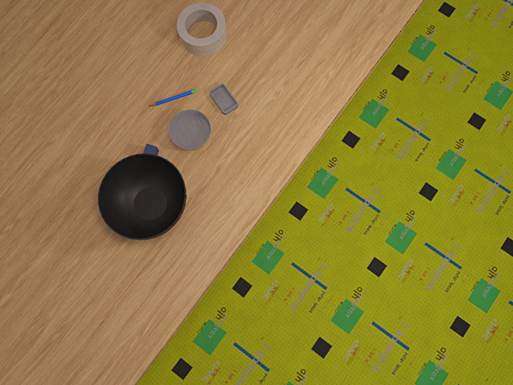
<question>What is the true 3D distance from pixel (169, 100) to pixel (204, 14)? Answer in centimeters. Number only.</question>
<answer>22.7</answer>
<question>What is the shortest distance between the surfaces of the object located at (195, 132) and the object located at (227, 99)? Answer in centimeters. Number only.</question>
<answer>4.0</answer>
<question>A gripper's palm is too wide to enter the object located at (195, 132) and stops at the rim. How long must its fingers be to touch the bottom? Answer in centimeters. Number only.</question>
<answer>2.2</answer>
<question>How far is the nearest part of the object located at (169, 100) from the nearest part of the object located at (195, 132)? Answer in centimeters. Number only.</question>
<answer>4.7</answer>
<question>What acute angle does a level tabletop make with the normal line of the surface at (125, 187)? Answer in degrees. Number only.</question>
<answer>44</answer>
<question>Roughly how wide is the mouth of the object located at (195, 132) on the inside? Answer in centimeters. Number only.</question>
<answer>9.3</answer>
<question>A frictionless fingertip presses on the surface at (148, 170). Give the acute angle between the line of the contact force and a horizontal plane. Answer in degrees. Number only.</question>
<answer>37</answer>
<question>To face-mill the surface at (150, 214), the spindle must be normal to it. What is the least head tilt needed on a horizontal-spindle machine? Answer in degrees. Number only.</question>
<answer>90</answer>
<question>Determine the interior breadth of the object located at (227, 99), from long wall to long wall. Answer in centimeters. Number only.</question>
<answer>3.4</answer>
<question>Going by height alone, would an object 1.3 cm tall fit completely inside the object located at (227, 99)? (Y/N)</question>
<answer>N</answer>
